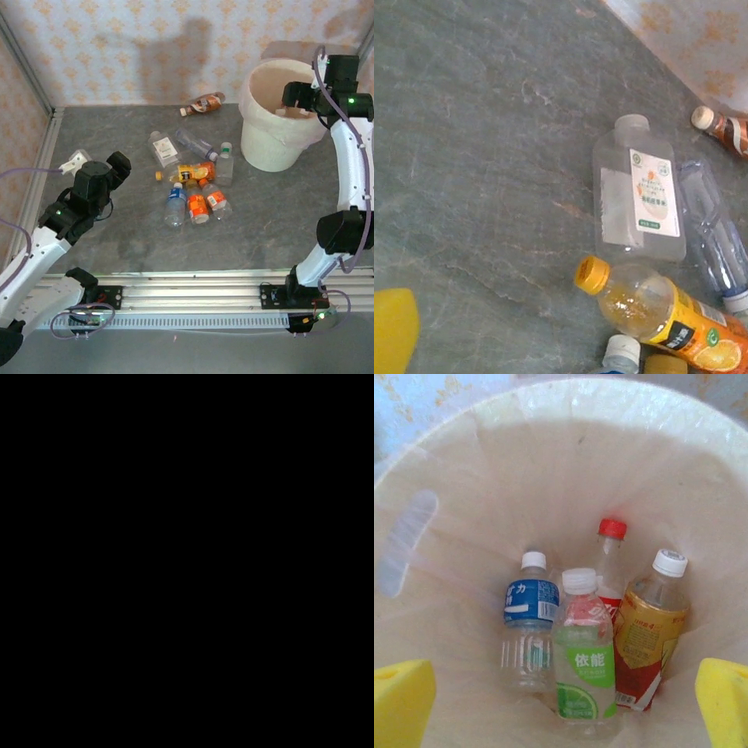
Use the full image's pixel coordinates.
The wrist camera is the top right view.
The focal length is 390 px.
1. How far from the tips of my gripper is the orange-labelled bottle at (672, 312)? Answer in meters. Answer in JSON.
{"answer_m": 0.279}
